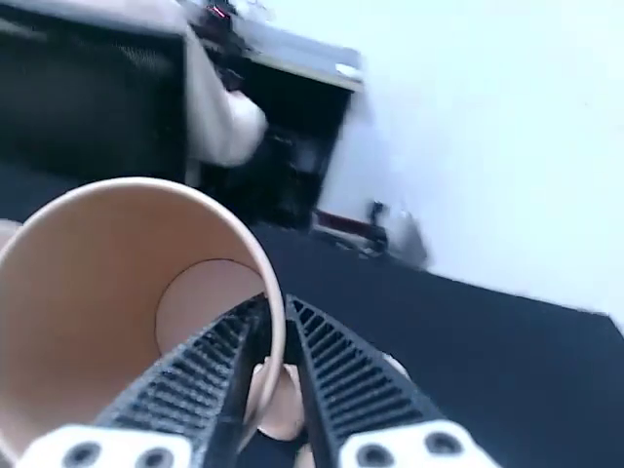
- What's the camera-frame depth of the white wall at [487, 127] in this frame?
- Around 136.5 centimeters.
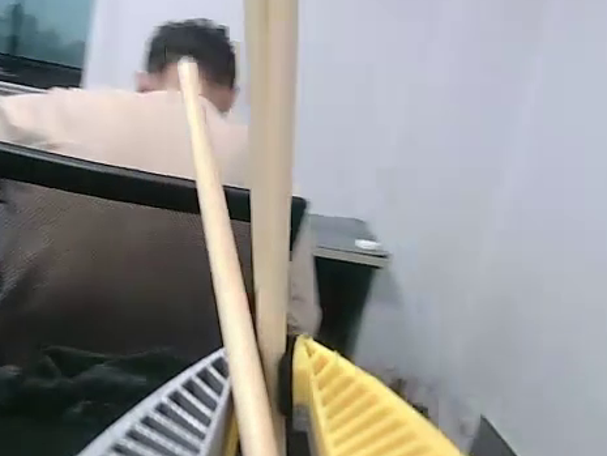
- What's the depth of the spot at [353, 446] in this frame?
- Around 9.5 centimeters.
